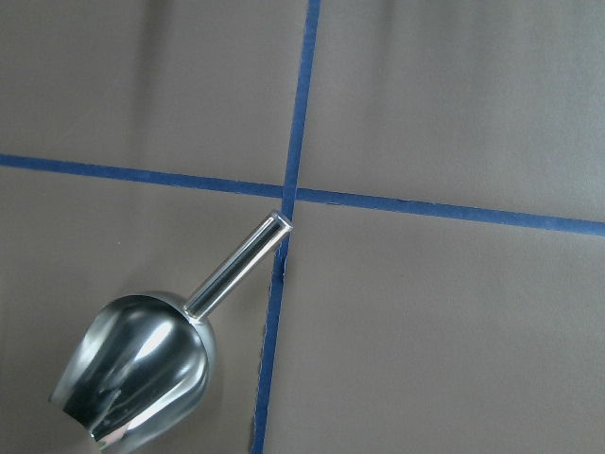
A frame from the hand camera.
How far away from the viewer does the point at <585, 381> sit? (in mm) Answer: Estimated at 329 millimetres.
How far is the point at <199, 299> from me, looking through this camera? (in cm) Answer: Roughly 30.5 centimetres from the viewpoint.
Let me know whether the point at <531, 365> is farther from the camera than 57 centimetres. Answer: nope
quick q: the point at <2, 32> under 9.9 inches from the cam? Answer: nope
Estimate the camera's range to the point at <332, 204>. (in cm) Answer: 34.8 centimetres or so.
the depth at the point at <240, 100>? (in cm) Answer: Close to 35.5 centimetres.
